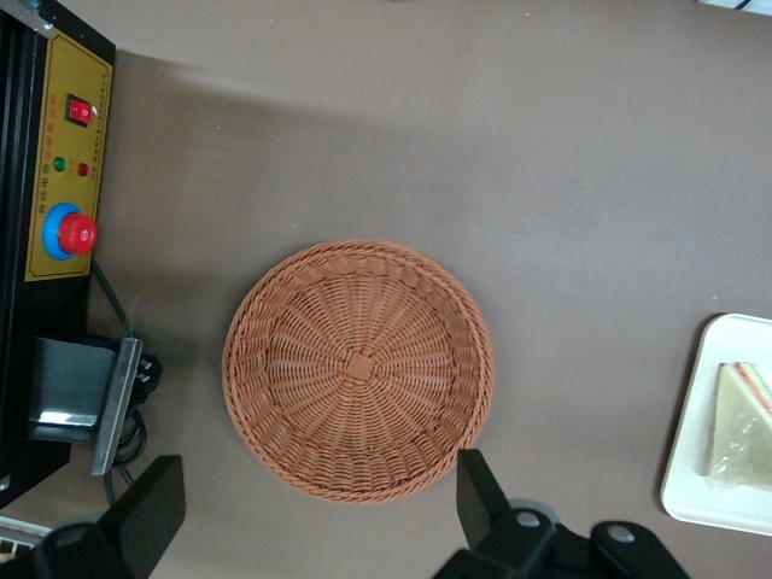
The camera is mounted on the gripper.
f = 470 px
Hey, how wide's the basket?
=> ~0.288 m
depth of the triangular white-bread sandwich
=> ~0.563 m
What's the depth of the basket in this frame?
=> ~0.540 m
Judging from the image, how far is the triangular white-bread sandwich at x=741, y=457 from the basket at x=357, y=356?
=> ~0.480 m
